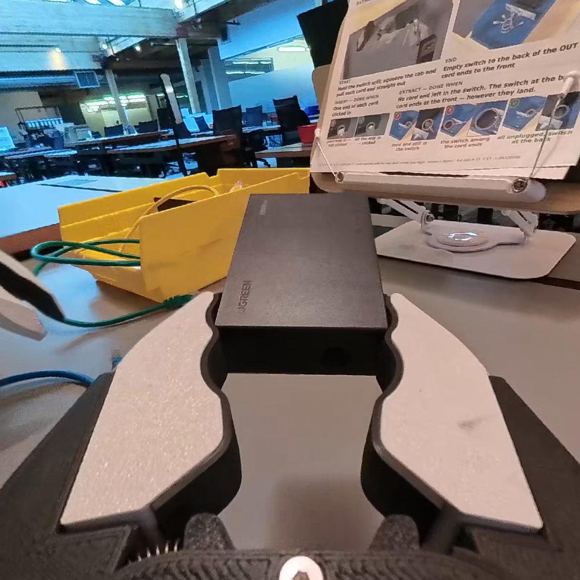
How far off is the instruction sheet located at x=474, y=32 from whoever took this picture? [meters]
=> 0.367 meters.
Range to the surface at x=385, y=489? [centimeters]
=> 6.9 centimeters.
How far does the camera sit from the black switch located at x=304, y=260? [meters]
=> 0.135 meters.
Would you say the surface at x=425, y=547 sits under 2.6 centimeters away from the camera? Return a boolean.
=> False
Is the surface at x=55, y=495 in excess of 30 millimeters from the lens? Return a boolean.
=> True
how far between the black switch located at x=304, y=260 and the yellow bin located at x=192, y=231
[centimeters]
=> 32.0 centimeters.
